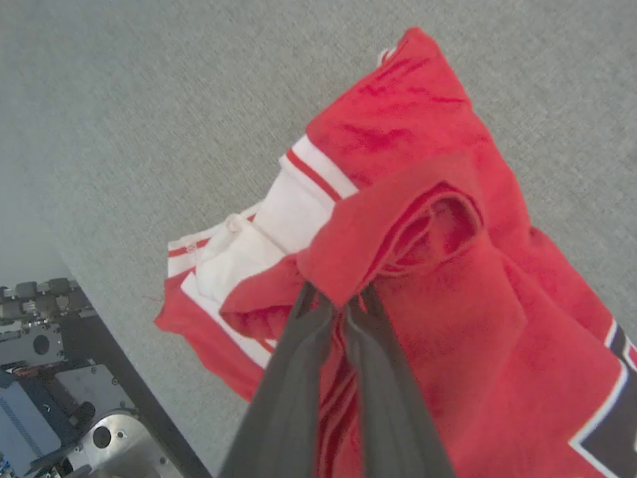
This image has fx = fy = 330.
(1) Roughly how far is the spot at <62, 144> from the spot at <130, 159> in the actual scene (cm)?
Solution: 5.5 centimeters
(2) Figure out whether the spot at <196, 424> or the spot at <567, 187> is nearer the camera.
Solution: The spot at <567, 187>
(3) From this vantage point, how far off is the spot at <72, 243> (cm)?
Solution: 19.8 centimeters
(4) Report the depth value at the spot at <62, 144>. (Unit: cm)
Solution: 19.9 centimeters
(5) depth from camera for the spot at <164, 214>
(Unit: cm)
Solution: 17.8 centimeters
